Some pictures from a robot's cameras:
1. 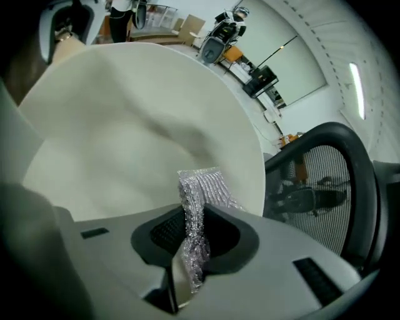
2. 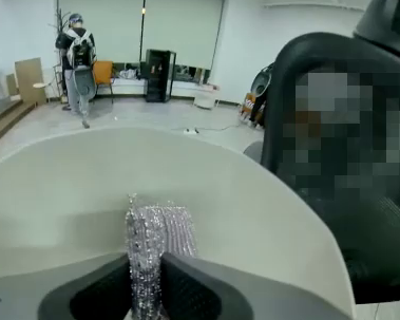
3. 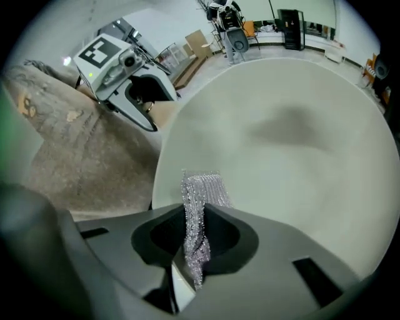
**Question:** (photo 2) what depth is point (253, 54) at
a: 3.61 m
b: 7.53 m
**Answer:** a

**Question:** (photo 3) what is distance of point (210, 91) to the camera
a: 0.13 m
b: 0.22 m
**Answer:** a

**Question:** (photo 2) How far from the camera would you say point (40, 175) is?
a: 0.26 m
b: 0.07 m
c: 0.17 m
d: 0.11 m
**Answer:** d

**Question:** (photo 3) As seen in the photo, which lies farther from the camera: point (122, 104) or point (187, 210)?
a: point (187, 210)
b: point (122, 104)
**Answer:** b

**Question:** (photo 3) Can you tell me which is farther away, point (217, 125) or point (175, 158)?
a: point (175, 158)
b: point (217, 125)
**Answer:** b

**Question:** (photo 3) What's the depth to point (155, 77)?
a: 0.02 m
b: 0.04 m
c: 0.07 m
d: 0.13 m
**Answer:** d

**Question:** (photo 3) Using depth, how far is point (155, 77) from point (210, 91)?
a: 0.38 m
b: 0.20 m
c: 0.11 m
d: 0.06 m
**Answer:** c

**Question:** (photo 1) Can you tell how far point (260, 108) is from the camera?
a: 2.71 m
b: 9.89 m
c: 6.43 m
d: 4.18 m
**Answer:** a

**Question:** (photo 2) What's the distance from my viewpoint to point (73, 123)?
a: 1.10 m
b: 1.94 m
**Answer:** b

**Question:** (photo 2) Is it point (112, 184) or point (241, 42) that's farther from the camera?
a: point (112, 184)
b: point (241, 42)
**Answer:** b

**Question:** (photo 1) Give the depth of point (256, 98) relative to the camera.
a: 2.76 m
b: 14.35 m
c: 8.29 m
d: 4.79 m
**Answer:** a

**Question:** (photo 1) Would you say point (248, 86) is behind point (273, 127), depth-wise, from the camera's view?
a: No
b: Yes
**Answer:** a

